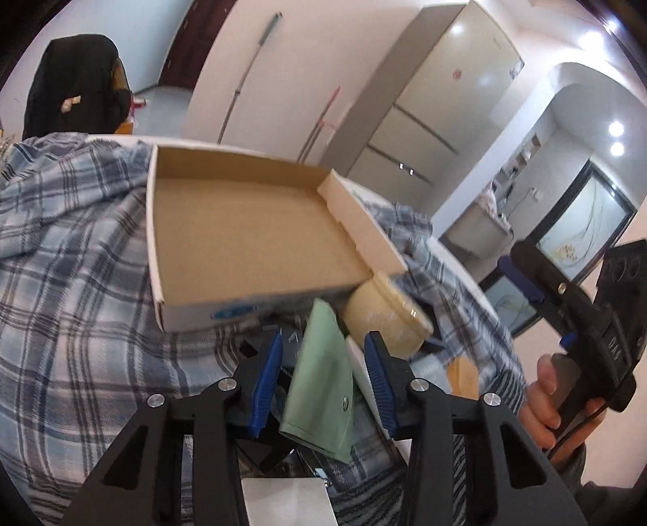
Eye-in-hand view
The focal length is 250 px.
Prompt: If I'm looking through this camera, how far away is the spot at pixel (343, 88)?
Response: about 119.3 cm

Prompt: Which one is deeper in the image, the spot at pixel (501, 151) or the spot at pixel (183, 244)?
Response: the spot at pixel (501, 151)

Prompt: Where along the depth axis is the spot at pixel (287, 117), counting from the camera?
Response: about 128.1 cm

